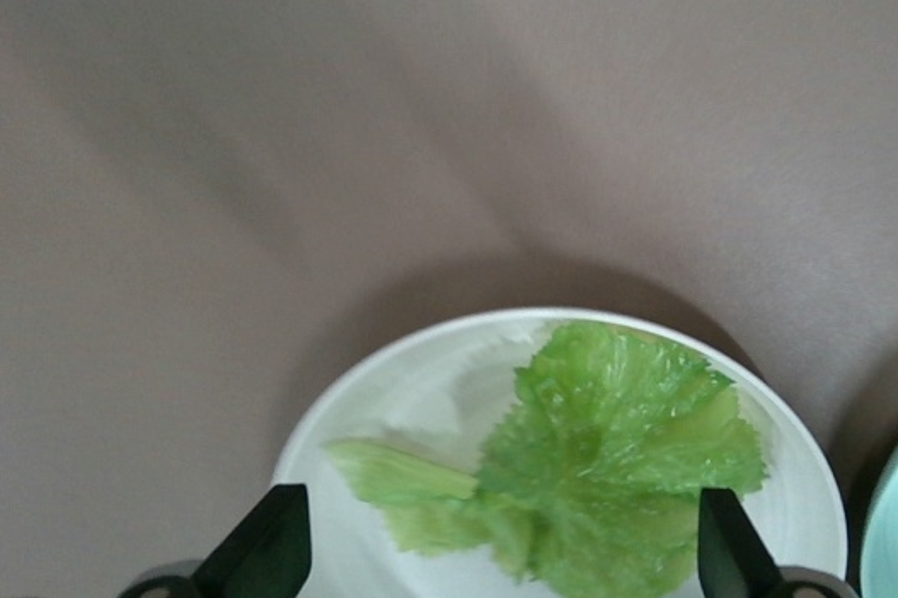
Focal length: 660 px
required lateral move for the leaf at [590, 465]	right
